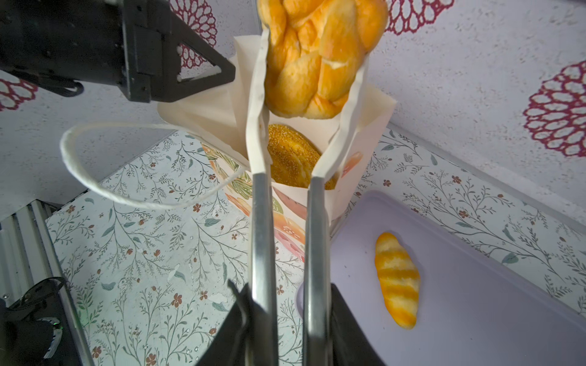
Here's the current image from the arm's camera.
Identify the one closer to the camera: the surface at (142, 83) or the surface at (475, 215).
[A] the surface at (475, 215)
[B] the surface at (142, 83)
B
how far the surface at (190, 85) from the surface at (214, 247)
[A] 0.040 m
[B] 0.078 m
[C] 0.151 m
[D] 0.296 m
D
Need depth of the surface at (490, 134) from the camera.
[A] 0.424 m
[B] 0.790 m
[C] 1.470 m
A
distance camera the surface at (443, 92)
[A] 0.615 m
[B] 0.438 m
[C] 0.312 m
B
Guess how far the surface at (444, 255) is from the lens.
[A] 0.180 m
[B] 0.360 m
B
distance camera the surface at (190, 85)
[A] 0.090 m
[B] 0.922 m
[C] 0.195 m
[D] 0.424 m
C
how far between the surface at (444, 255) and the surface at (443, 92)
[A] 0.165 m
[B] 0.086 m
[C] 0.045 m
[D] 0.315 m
D
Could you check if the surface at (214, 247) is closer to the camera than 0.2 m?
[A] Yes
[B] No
B
